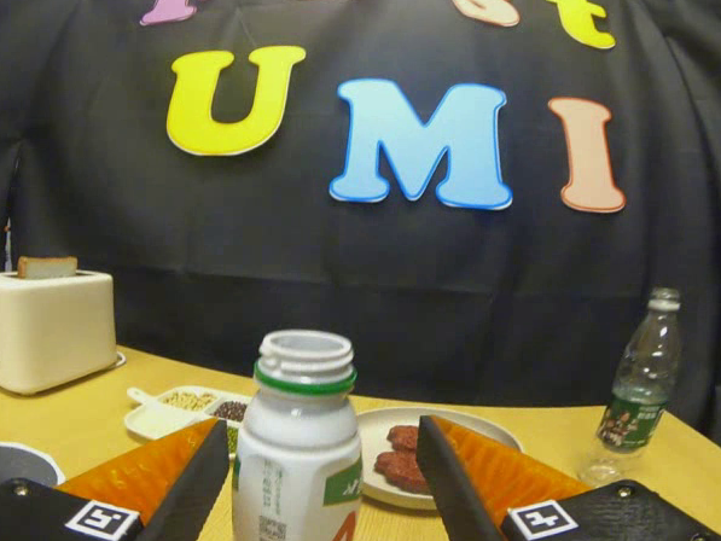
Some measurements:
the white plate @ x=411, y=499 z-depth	27.5 cm
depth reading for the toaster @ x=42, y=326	41.3 cm
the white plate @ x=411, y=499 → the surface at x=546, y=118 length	80.2 cm
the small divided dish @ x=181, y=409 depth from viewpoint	41.9 cm
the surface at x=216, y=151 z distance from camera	76.0 cm
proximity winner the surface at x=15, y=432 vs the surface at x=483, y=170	the surface at x=15, y=432
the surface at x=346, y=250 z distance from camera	74.1 cm
